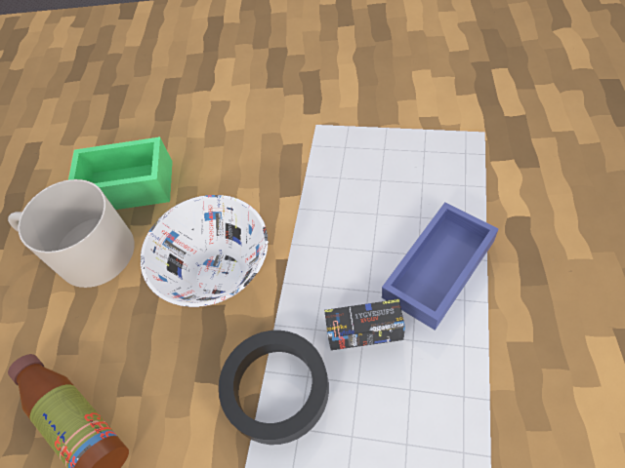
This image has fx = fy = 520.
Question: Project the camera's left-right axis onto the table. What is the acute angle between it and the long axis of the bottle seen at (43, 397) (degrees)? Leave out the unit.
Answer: 42

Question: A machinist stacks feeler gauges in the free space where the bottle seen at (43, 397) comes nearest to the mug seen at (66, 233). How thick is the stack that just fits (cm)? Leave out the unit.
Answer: 9

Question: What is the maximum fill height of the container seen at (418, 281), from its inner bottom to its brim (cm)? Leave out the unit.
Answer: 2

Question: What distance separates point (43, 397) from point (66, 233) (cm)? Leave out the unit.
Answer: 22

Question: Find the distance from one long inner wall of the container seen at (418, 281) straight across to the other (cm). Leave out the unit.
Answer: 5

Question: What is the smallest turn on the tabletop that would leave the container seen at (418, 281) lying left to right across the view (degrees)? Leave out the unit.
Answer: 53

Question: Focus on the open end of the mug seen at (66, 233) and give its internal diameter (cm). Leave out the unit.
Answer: 9

